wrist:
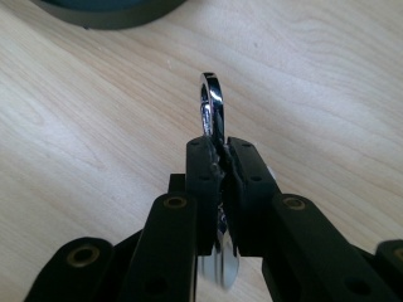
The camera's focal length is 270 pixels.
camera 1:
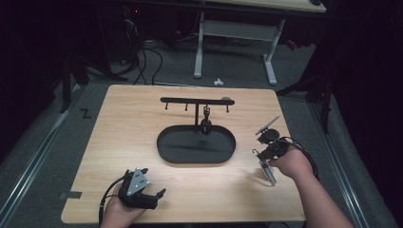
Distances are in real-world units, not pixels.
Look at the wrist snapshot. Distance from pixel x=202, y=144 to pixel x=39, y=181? I get 13.2 centimeters.
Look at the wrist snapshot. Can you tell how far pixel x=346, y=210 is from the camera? The depth is 18.7 centimeters.
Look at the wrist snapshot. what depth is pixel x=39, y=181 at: Approximately 18.0 centimeters.
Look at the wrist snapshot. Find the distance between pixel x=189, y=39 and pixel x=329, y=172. The distance is about 12.7 centimeters.
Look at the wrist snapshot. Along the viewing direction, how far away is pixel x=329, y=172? That's 18.4 centimeters.
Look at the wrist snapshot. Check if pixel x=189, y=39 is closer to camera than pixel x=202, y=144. No
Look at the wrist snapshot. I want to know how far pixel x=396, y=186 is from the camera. That's 18.7 centimeters.
